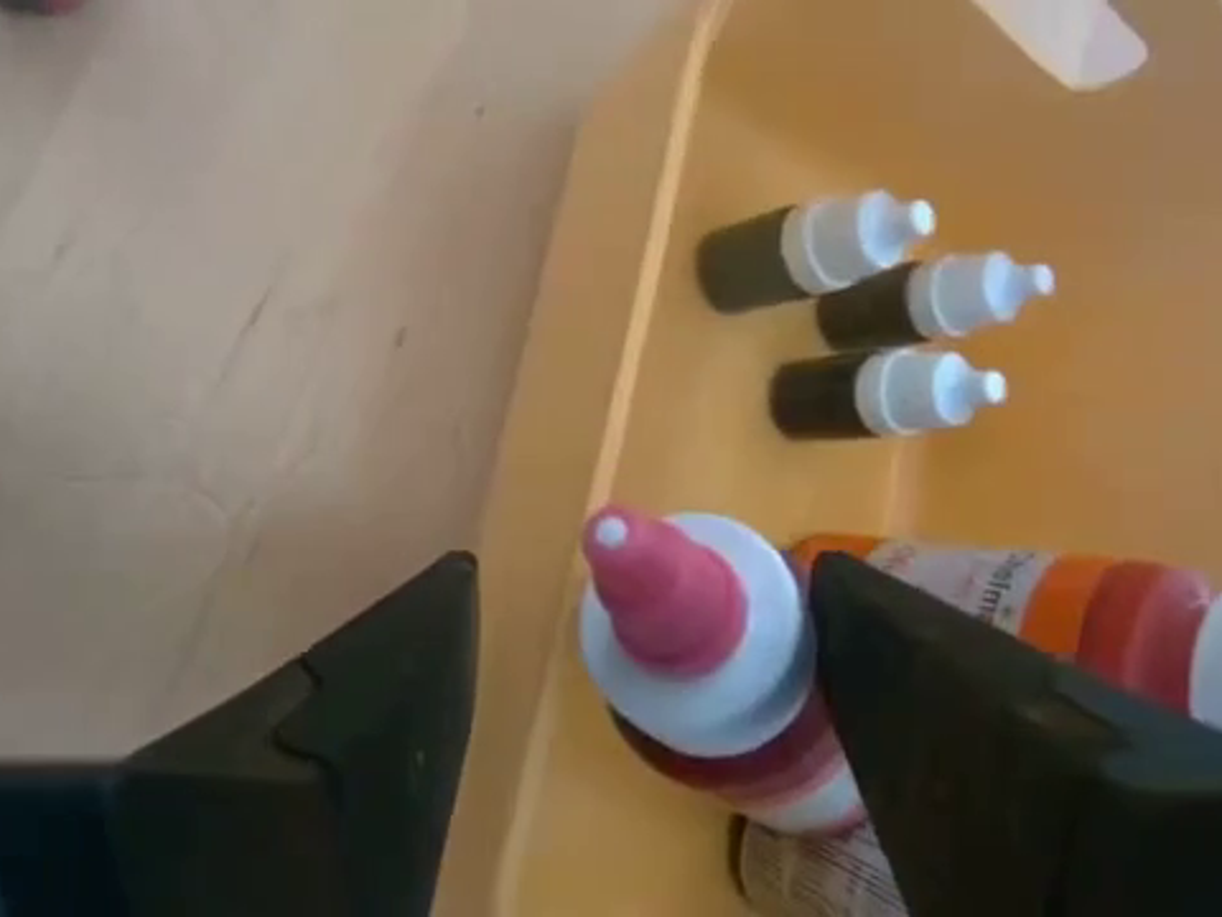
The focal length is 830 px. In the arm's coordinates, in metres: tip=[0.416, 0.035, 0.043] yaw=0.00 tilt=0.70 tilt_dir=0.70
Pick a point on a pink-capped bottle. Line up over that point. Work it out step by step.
Pink-capped bottle: pixel (693, 625)
Where the gripper would land: (634, 602)
Offset right in the picture ≈ -0.010 m, ignoring height (the point only appears right of the landing spot because of the viewpoint)
Offset up in the picture ≈ 0.000 m
Picture right, in the arm's axes = (cos(yaw), sin(yaw)) = (cos(0.00), sin(0.00)) = (1.000, 0.000)
Picture up, in the arm's axes = (-sin(yaw), cos(yaw)) = (0.000, 1.000)
Move = offset right * picture right + offset up * picture up = -0.010 * (1.000, 0.000) + 0.000 * (0.000, 1.000) = (-0.010, 0.000) m
New position = tip + move = (0.416, 0.035) + (-0.010, 0.000) = (0.406, 0.035) m
Length of the move = sqrt((-0.010)^2 + 0.000^2) = 0.010 m
Lined up already (within 0.02 m)? 0.010 < 0.02, so yes
